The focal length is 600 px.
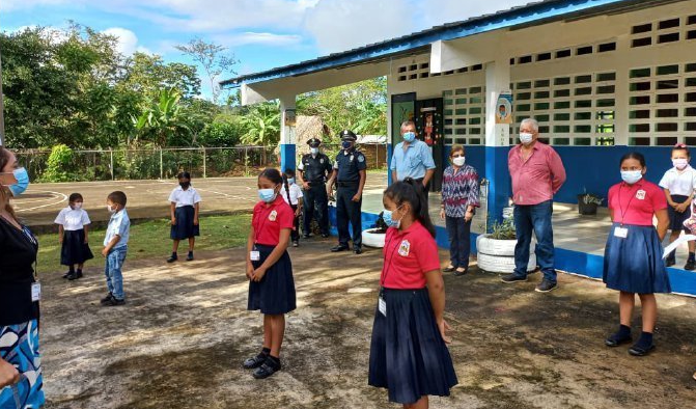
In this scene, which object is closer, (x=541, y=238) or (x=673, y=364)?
(x=673, y=364)

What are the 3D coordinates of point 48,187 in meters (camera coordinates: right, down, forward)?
(-11.26, -0.64, 22.56)

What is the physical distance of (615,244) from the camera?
15.1ft

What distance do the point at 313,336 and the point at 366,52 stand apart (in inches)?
221

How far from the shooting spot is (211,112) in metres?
37.2

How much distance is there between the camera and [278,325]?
14.0 feet

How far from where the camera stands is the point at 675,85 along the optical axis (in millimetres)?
9187

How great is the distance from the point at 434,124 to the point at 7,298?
12.0 m

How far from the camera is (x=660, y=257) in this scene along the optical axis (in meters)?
4.43

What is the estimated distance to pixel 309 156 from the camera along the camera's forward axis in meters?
9.95

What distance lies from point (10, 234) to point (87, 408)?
182 centimetres

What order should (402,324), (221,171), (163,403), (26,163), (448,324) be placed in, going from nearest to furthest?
(402,324) < (163,403) < (448,324) < (26,163) < (221,171)

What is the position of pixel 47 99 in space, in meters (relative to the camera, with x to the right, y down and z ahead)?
(-12.18, -4.26, 24.33)

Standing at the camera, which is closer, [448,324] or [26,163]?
[448,324]

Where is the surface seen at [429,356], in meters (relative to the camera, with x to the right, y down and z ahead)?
(0.41, 0.76, 3.00)

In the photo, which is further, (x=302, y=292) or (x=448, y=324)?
(x=302, y=292)

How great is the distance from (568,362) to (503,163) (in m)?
3.98

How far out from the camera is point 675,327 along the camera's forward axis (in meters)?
5.05

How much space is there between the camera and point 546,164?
6187mm

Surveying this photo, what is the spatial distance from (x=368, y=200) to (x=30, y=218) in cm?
763

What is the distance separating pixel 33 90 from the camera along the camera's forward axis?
2360 cm

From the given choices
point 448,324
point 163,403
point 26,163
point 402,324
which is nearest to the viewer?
point 402,324

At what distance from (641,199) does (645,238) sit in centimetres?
29
